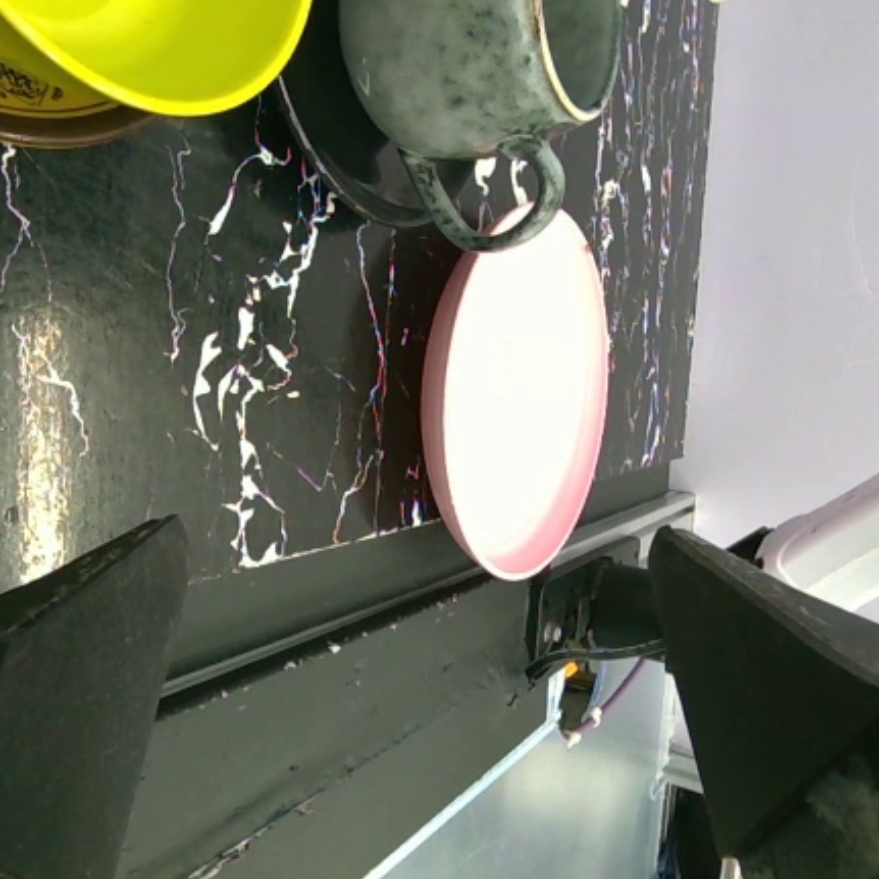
**Question:** Measure the gap from the fingertips to the black saucer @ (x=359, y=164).
A) 20.5cm B) 10.7cm
**Answer:** A

**Question:** From fingertips to the mug @ (x=482, y=47), what's the distance?
A) 8.6cm B) 17.9cm
**Answer:** B

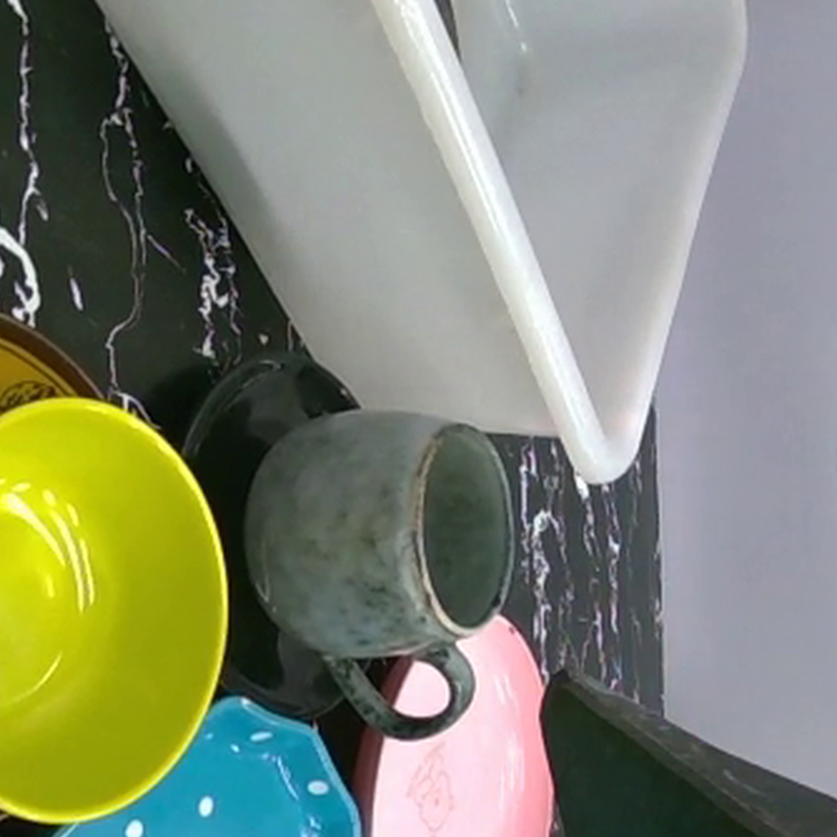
**Question:** Measure the gap from the fingertips to the black saucer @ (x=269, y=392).
A) 11.5cm B) 25.3cm
**Answer:** B

**Question:** From fingertips to the yellow bowl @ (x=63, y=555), what's the distance?
A) 17.2cm B) 8.1cm C) 11.8cm D) 5.6cm
**Answer:** A

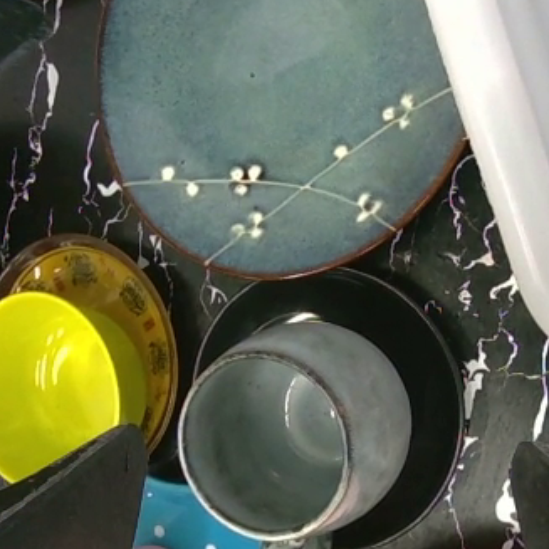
**Question:** Measure the gap from the fingertips to the small yellow bowl @ (x=56, y=376).
A) 30.5cm B) 62.5cm C) 43.7cm D) 21.3cm
**Answer:** A

**Question:** From fingertips to the grey ceramic mug, what's the distance?
A) 43.6cm B) 21.0cm C) 90.5cm D) 10.1cm
**Answer:** B

